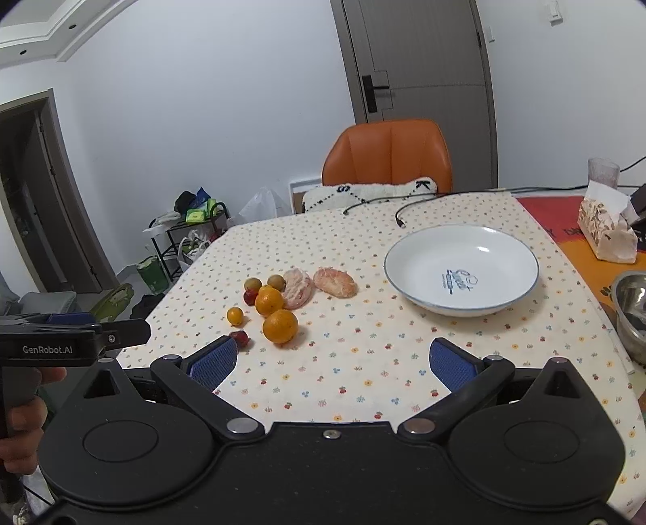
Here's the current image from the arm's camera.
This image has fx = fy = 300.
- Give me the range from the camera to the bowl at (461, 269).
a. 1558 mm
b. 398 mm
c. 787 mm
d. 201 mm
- b.
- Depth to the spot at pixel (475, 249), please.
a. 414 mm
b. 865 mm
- a.
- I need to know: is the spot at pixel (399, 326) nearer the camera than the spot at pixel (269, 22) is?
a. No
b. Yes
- b.
